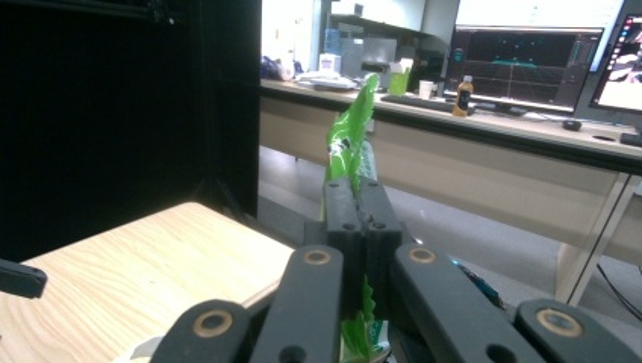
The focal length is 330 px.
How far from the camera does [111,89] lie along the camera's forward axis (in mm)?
1199

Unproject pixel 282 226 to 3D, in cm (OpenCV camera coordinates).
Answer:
(-21.2, 24.5, 183.7)

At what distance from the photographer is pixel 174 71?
1386 millimetres

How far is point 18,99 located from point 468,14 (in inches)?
73.63

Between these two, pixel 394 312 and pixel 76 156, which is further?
pixel 76 156

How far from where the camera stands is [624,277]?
1.627 m

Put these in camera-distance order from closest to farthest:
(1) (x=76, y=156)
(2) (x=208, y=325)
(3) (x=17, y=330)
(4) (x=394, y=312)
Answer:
(2) (x=208, y=325)
(4) (x=394, y=312)
(3) (x=17, y=330)
(1) (x=76, y=156)

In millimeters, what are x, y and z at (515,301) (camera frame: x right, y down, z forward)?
(868, 533, 1457)

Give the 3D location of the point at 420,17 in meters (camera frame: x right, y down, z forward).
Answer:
(0.982, -1.629, 3.234)

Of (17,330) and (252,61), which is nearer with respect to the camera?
(17,330)

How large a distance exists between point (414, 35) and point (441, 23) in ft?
0.875

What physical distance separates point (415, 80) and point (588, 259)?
119.5 centimetres

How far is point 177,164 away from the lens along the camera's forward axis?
1.516 m

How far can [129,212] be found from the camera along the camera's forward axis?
54.63 inches

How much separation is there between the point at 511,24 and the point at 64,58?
1790mm

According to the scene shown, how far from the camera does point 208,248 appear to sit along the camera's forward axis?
1.895ft

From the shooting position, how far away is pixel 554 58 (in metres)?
1.433

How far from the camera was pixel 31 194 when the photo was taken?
1.077 metres

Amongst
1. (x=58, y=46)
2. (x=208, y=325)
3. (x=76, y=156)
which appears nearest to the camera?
(x=208, y=325)

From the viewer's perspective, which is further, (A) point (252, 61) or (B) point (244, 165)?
(B) point (244, 165)

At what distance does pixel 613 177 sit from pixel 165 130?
1743mm

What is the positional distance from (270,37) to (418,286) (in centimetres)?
247.8

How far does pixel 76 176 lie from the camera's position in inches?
46.12
